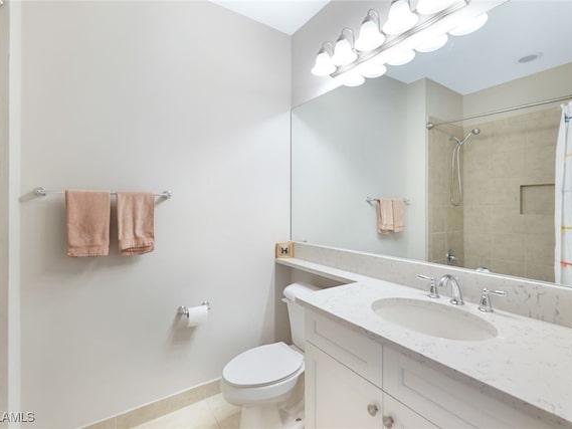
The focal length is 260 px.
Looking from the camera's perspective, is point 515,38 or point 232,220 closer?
point 515,38

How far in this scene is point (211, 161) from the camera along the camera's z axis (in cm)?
170

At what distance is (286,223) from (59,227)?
134 cm

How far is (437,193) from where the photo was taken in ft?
4.21

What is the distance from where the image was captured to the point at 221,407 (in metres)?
1.60

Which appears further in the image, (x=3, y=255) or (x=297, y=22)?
(x=297, y=22)

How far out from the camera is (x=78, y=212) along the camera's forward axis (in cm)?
126

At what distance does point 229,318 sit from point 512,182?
1698mm

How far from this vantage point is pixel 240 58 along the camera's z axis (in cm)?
183

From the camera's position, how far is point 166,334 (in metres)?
1.55

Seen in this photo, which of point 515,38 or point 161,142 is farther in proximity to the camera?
point 161,142

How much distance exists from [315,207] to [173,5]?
1563mm

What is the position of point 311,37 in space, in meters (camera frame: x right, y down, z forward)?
(0.18, -1.27, 1.87)

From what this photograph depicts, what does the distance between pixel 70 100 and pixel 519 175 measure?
2042mm

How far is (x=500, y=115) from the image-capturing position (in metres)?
1.05

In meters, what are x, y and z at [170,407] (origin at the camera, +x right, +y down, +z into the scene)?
(-0.69, 1.15, 1.55)

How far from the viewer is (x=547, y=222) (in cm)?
93

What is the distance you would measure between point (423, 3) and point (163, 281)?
1.90 meters

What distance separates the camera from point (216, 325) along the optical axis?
5.64ft

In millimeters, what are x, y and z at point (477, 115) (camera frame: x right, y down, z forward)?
(828, -432, 1125)

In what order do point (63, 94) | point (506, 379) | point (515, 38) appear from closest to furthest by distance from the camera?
point (506, 379) < point (515, 38) < point (63, 94)

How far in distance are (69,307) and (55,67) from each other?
1.18m

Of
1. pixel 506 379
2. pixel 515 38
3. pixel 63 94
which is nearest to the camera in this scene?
pixel 506 379
